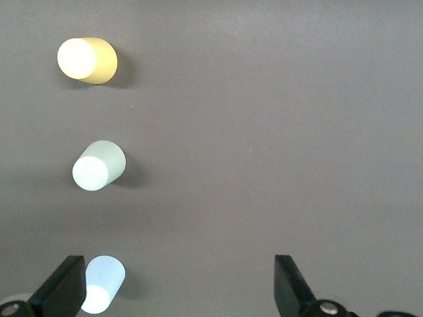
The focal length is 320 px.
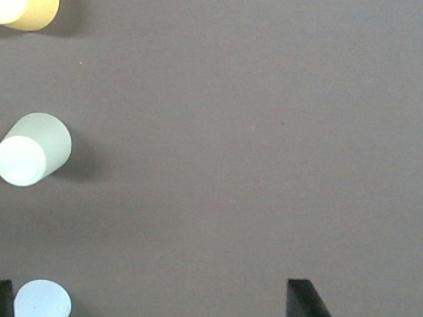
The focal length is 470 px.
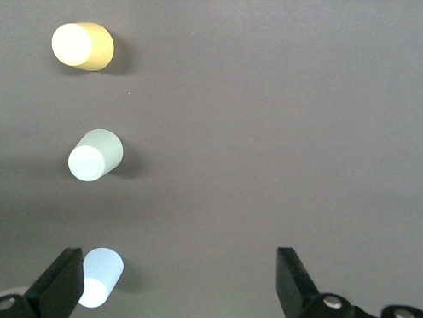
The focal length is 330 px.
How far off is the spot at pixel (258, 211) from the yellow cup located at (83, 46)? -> about 40.4 cm
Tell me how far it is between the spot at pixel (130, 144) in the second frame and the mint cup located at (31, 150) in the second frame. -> about 12.9 cm
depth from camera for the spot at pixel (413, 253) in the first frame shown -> about 65.6 cm
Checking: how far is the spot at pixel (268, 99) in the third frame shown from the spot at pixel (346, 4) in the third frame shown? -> about 19.2 cm
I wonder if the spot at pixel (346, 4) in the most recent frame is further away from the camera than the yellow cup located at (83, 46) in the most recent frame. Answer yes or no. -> yes
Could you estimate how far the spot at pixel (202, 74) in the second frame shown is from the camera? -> about 55.4 cm
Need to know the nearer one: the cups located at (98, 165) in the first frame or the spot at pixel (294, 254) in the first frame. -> the cups located at (98, 165) in the first frame
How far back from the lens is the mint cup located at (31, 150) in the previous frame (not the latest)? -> about 47.8 cm
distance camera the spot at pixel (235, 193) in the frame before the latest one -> about 60.3 cm
